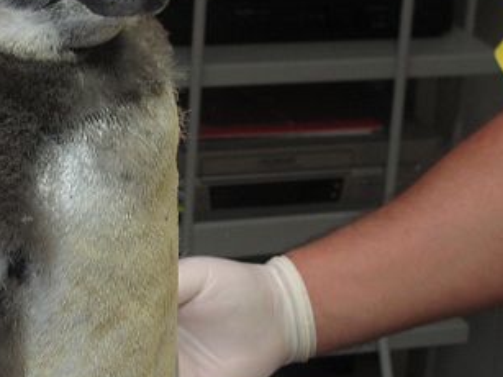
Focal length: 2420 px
- the white latex glove located at [240, 323] depth (from camera): 185 cm
- the spot at pixel [415, 63] depth (from camera): 259 cm
- deeper object, the spot at pixel [436, 227] vs the spot at pixel [17, 166]: the spot at pixel [436, 227]
- depth to the spot at pixel [58, 159]: 140 cm
- line length the white latex glove located at [240, 323] to the spot at pixel [58, 159]: 47 cm
